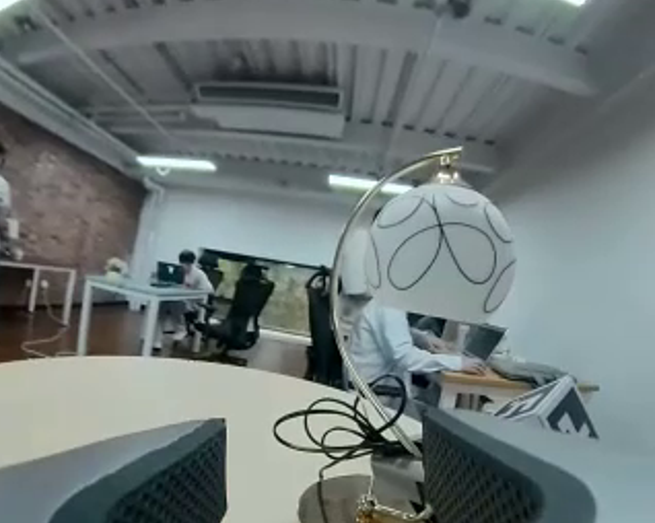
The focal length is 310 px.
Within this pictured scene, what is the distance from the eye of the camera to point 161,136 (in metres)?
4.47

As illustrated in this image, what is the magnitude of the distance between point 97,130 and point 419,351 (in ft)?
15.79

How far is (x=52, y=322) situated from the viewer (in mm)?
3097

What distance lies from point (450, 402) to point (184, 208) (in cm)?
514.6

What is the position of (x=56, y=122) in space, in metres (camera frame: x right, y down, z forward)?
(-3.647, -1.889, 3.168)

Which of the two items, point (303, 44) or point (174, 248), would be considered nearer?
point (303, 44)

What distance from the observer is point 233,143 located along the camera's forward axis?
4581 mm

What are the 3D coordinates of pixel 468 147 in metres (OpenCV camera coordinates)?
(1.755, -1.422, 3.548)

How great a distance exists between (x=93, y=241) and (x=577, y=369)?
21.191 ft

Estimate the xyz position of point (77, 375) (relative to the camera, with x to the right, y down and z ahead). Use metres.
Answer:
(-0.545, 0.251, 0.544)

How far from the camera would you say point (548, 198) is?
2.50 m

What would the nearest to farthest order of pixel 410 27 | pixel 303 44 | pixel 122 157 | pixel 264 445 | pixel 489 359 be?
pixel 264 445
pixel 489 359
pixel 410 27
pixel 303 44
pixel 122 157

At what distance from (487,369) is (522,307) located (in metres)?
1.84

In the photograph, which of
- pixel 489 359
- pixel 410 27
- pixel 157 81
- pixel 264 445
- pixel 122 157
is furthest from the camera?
pixel 122 157

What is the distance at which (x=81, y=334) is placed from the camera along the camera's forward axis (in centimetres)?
238.8

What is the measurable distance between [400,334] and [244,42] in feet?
9.08

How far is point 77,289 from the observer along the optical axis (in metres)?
4.22

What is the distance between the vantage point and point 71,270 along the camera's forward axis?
3266 millimetres

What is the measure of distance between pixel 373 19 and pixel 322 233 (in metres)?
3.34

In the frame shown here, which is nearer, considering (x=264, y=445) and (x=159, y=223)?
(x=264, y=445)

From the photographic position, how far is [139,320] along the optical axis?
14.732ft

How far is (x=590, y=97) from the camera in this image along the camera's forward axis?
190.9 centimetres

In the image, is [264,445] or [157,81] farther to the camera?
[157,81]
